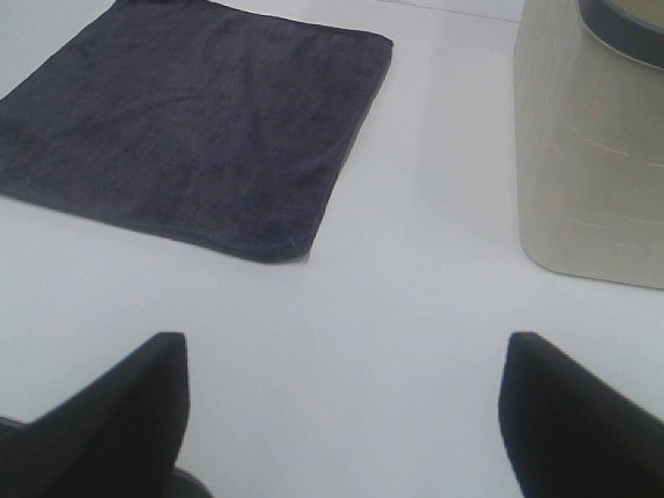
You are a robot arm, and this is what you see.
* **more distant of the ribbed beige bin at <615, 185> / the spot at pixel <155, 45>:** spot at pixel <155, 45>
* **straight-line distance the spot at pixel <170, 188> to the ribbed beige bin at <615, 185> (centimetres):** 33.7
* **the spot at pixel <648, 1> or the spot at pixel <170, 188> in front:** spot at pixel <170, 188>
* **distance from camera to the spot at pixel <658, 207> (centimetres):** 35.6
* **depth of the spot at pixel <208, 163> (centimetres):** 50.5
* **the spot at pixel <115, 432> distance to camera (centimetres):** 8.7
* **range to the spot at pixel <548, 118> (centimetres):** 38.7
